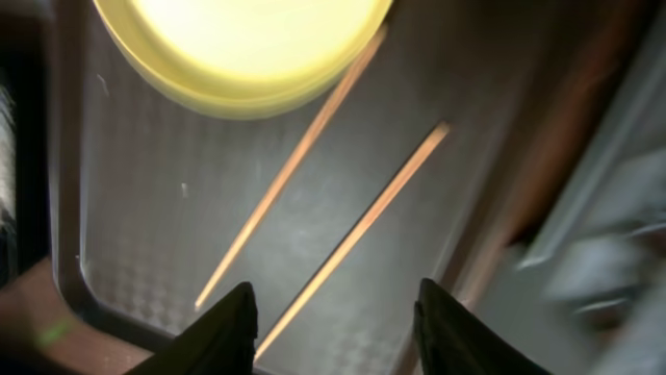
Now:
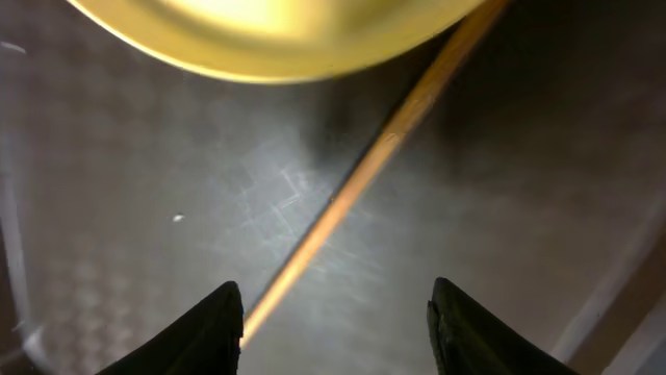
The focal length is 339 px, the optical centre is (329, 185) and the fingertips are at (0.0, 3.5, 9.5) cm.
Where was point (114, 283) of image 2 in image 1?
[142, 234]
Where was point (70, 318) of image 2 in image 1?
[112, 258]
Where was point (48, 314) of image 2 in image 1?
[97, 252]
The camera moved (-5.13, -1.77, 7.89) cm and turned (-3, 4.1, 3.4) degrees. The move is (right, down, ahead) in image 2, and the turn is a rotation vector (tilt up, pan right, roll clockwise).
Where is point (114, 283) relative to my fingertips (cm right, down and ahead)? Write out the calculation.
In image 1: (142, 234)
Lens distortion: small
With the camera's turn undone = (142, 234) rotated by (3, -4.1, -3.4) degrees = (113, 230)
Parallax in y = 230 - 283 = -53 px
Pixels from centre = 230 - 185 = 45 px
Depth = (focal length · move down - pixels from centre · move ahead) / parallax = (339 · (-1.77) - 45 · 7.89) / (-53) = (-600.03 - 355.05) / (-53) = -955.08 / (-53) = 18.0 cm
Right of the camera ≈ -11.6 cm
Down from the camera ≈ 5.3 cm
Offset = (right, down, depth) - fingertips = (-11.6, 5.3, 18.0) - (0.0, 3.5, 9.5) = (-11.6, 1.8, 8.5) cm
Between the fingers? no
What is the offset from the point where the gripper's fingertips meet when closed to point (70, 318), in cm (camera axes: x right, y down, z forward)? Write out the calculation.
In image 1: (112, 258)
Lens distortion: small
With the camera's turn undone = (112, 258) rotated by (3, -4.1, -3.4) degrees = (83, 257)
Parallax in y = 257 - 318 = -61 px
Pixels from centre = 257 - 185 = 72 px
Depth = (focal length · move down - pixels from centre · move ahead) / parallax = (339 · (-1.77) - 72 · 7.89) / (-61) = (-600.03 - 568.08) / (-61) = -1168.11 / (-61) = 19.1 cm
Right of the camera ≈ -14.8 cm
Down from the camera ≈ 7.6 cm
Offset = (right, down, depth) - fingertips = (-14.8, 7.6, 19.1) - (0.0, 3.5, 9.5) = (-14.8, 4.1, 9.6) cm
Between the fingers? no
